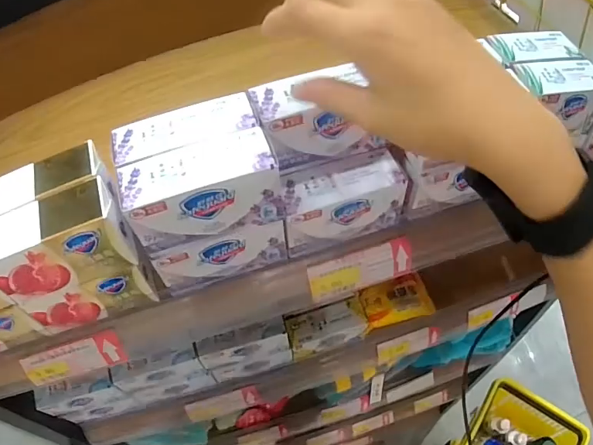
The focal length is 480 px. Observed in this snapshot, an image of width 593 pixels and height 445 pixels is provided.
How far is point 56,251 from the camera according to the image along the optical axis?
0.270 metres

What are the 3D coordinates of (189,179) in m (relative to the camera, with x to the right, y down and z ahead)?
(-0.063, -0.027, 0.279)

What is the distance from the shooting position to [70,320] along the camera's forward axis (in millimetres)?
339

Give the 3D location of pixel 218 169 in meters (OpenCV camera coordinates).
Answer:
(-0.046, -0.032, 0.282)

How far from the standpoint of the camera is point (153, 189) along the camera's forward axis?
0.277 metres

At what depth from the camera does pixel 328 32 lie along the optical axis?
0.709ft

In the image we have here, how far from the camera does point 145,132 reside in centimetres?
30.3

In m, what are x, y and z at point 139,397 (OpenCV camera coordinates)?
(-0.182, 0.206, 0.511)

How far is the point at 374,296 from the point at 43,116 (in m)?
0.474

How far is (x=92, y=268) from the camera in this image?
0.300 metres

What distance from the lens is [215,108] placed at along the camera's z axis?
31.4 cm

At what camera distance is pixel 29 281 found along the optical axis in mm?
283

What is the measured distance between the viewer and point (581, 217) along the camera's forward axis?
21.5 centimetres

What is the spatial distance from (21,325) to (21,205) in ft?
0.360
